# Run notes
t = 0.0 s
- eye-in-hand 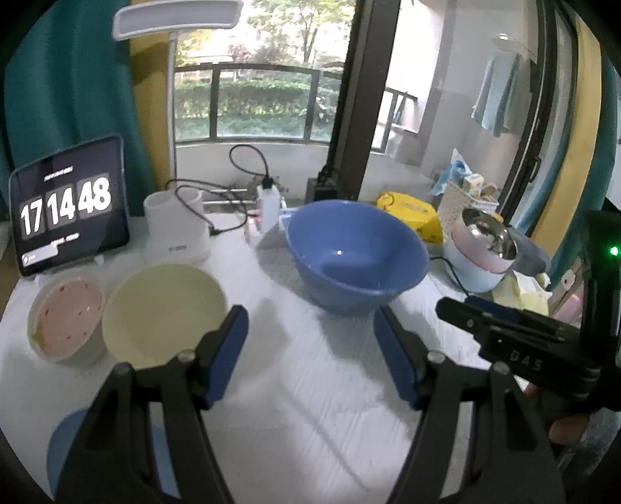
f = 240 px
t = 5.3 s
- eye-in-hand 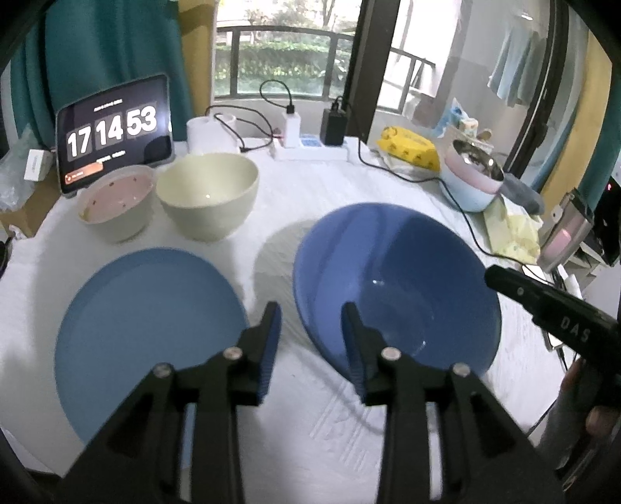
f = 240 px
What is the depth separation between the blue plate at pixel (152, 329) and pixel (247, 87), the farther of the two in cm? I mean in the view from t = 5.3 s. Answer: around 137.1 centimetres
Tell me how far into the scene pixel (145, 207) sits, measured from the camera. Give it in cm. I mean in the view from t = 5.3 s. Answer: around 22.4 centimetres
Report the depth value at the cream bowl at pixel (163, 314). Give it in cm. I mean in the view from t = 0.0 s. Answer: around 21.4 centimetres
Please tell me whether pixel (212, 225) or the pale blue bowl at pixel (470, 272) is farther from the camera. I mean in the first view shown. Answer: pixel (212, 225)
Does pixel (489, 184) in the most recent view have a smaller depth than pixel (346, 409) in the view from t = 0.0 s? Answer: no
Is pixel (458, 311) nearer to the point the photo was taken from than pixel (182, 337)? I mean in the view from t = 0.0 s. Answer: yes
